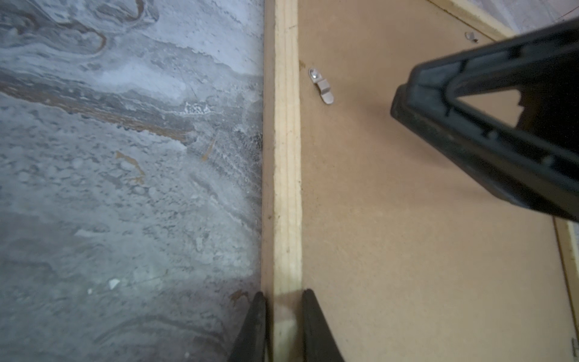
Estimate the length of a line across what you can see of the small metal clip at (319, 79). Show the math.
Real span ~ 2.4 cm
Endpoints: (312, 67), (332, 102)
Span in pixels = sqrt((332 - 312)**2 + (102 - 67)**2) = 40 px
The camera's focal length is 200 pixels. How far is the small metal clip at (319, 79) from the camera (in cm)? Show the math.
Distance from the camera = focal length * real span / span in pixels = 200 * 2.4 / 40 = 12.0 cm
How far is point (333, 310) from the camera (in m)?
0.108
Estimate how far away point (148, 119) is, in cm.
9.7
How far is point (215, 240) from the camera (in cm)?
10.0
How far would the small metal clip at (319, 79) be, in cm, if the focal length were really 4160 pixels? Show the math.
Distance from the camera = focal length * real span / span in pixels = 4160 * 2.4 / 40 = 249.6 cm
